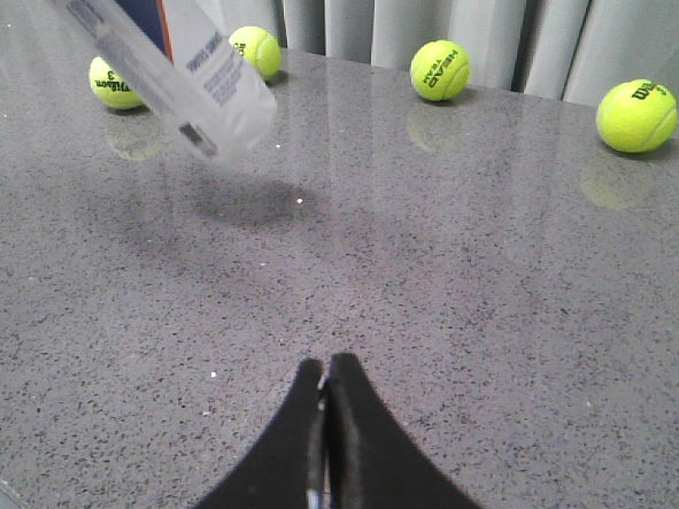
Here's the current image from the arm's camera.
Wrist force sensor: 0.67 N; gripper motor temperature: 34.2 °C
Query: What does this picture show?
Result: A speckled grey surface with four yellow-green tennis balls along the back, a blurry pale object tilted at the upper left, and a black gripper at the bottom edge.
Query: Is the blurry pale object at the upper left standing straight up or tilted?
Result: It is tilted at an angle.
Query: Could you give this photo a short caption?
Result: Tennis balls on a speckled countertop
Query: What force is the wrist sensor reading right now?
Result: 0.67 N
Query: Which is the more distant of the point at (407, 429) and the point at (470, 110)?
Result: point at (470, 110)
